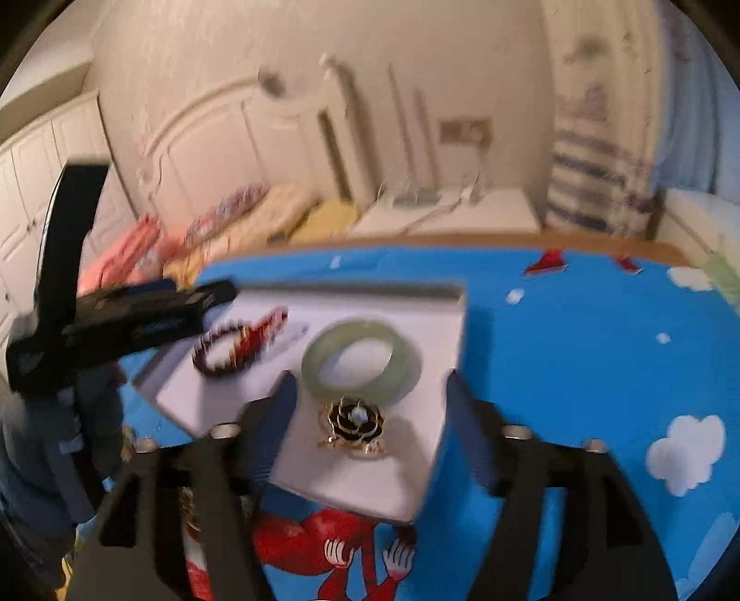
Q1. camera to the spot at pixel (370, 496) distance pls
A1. Around 13.4 centimetres

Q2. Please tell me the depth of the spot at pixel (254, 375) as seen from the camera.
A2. Around 22.7 centimetres

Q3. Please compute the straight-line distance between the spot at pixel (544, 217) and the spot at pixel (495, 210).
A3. Around 29.4 centimetres

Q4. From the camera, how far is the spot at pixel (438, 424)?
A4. Around 16.0 centimetres

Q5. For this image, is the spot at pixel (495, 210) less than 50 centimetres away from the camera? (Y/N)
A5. N

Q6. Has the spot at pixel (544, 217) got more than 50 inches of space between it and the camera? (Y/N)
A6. N

